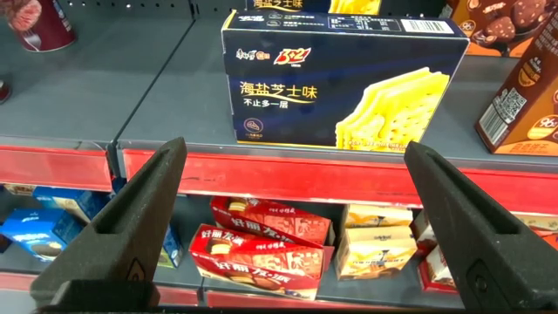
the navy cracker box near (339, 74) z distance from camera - 195 mm
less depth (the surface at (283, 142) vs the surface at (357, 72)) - the surface at (357, 72)
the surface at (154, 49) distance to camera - 369 mm
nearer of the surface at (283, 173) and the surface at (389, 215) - the surface at (283, 173)
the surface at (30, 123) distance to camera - 270 mm
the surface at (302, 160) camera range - 240 mm
